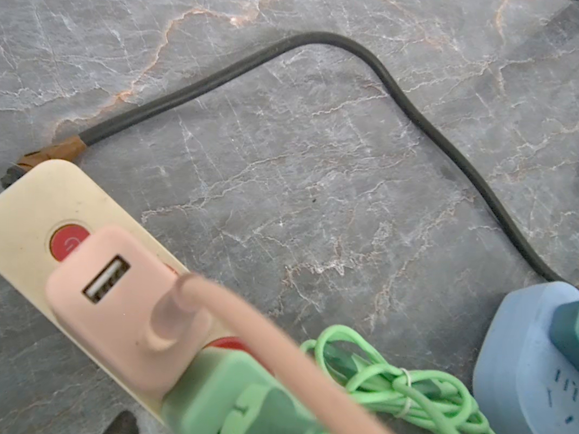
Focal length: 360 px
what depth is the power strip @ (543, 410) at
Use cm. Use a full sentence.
In camera coordinates, the power strip @ (543, 410) has a depth of 17.9 centimetres.
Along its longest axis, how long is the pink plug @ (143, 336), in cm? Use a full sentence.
The maximum extent of the pink plug @ (143, 336) is roughly 3.9 centimetres.
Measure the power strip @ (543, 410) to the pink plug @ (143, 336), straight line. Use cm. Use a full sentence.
The power strip @ (543, 410) and the pink plug @ (143, 336) are 20.5 centimetres apart.
